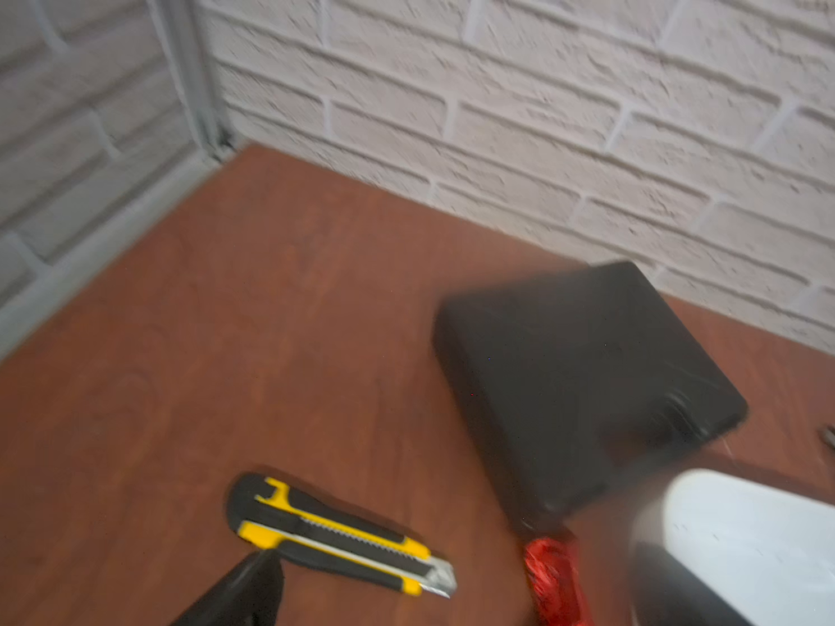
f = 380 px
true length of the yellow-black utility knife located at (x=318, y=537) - 16 centimetres
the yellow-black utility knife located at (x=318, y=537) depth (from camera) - 25 centimetres
